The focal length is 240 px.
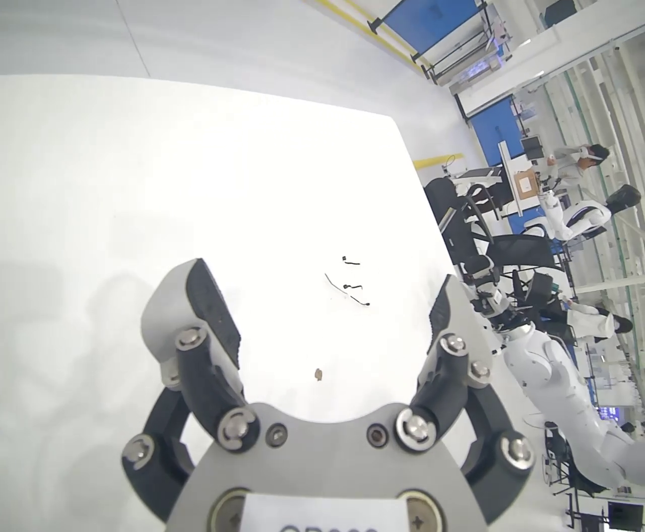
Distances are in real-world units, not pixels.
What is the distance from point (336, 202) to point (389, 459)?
358mm

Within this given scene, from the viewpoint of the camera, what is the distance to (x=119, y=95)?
0.634ft

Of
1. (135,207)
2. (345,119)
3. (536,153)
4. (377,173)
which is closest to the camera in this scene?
(135,207)

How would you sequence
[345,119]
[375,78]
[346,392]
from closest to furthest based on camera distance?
[346,392], [345,119], [375,78]

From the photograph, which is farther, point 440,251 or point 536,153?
point 536,153

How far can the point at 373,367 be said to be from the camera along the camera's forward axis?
348mm

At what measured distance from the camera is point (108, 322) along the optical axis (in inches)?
6.36

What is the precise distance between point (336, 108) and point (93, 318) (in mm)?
474

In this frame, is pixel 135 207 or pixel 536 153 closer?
pixel 135 207

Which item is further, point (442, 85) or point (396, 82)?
point (442, 85)

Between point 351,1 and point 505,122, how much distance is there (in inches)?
127.74

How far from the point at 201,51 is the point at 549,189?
258.0cm

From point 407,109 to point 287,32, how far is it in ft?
5.534

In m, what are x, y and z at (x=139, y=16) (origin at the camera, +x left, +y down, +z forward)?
(0.775, -1.023, 0.874)

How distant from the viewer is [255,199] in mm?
274

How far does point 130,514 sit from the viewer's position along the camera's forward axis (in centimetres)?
14.2

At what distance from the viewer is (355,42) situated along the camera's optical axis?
7.274ft

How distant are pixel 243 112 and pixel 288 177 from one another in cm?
9.3

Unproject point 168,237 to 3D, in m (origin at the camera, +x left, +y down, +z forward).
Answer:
(0.136, -0.025, 0.201)

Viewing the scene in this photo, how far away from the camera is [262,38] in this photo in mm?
1371

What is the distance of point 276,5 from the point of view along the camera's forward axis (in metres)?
1.537

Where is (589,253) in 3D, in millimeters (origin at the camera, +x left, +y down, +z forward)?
(-4396, -217, 3741)

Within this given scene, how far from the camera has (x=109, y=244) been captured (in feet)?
0.562
